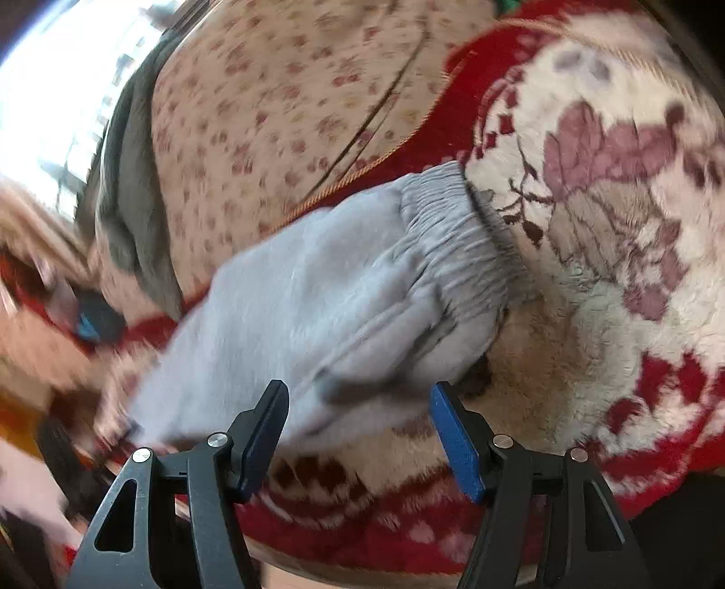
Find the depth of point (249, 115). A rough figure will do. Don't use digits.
sixteen inches

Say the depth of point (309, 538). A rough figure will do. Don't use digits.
seven inches

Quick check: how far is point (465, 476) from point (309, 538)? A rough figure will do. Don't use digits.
seven inches

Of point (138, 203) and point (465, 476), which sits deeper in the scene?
point (138, 203)

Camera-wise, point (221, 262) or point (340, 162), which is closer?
point (340, 162)

